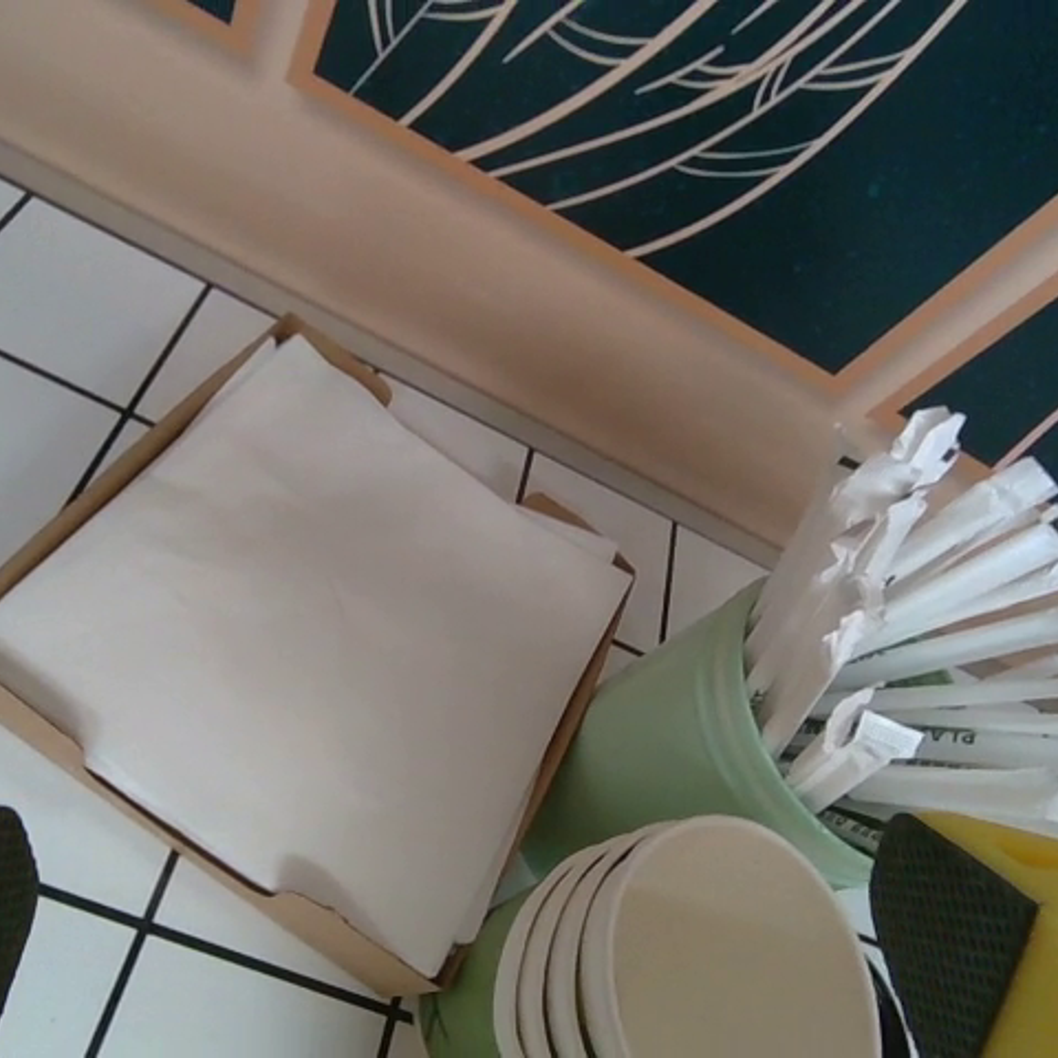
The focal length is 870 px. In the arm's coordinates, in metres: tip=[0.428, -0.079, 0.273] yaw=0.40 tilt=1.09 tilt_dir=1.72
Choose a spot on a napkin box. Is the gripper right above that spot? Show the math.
Napkin box: at (292, 640)
Going straight down, the gripper lands at: (117, 1010)
Offset right in the picture ≈ 0.035 m
Offset up in the picture ≈ 0.127 m
Picture right, in the arm's axes = (cos(yaw), sin(yaw)) = (cos(0.40), sin(0.40)) = (0.921, 0.389)
Picture up, in the arm's axes = (-sin(yaw), cos(yaw)) = (-0.389, 0.921)
Move = offset right · picture right + offset up · picture up = 0.035 · (0.921, 0.389) + 0.127 · (-0.389, 0.921) = (-0.017, 0.131) m
New position = tip + move = (0.428, -0.079) + (-0.017, 0.131) = (0.411, 0.052) m
Distance to move = √((-0.017)² + 0.131²) = 0.132 m
Lined up (within 0.02 m)? 0.132 ≥ 0.02, so no
